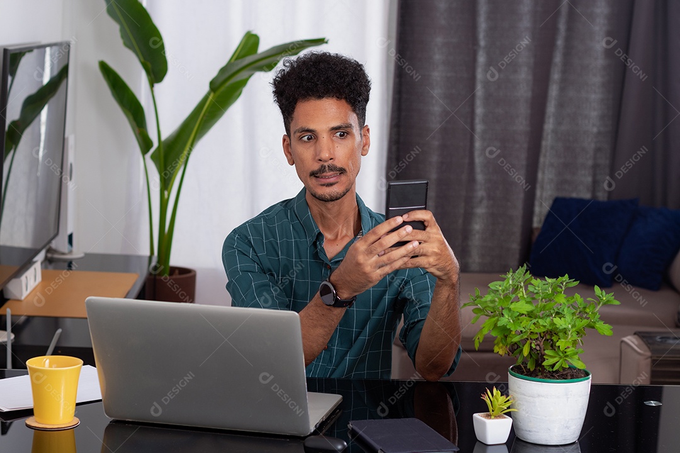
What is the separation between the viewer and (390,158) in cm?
387

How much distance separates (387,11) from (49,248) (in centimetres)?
194

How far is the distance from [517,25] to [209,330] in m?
3.13

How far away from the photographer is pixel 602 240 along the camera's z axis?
11.6 feet

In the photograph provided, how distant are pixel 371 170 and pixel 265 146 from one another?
0.54m

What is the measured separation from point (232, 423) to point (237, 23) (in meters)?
2.84

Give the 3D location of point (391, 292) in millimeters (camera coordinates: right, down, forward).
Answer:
(114, 147, 1688)

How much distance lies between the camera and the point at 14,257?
2.16 metres

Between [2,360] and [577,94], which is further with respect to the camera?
[577,94]

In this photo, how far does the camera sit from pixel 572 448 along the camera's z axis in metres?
1.13

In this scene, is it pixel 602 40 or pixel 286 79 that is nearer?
pixel 286 79

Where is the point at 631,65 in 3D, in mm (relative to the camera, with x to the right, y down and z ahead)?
(1458, -805, 3795)

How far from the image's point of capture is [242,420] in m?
1.15

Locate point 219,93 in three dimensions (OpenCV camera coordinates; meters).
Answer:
(-0.51, -0.56, 3.18)

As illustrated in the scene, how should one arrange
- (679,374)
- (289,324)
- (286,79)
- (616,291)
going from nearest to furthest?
(289,324) → (286,79) → (679,374) → (616,291)

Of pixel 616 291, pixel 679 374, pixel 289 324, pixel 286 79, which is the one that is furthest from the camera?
pixel 616 291

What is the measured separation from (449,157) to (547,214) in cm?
57

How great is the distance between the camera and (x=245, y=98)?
12.2 ft

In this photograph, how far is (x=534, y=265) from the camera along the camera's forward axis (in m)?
3.72

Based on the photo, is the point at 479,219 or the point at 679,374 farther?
the point at 479,219

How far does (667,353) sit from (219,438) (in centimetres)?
158

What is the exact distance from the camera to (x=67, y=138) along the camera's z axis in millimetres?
2947

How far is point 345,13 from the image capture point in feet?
12.1
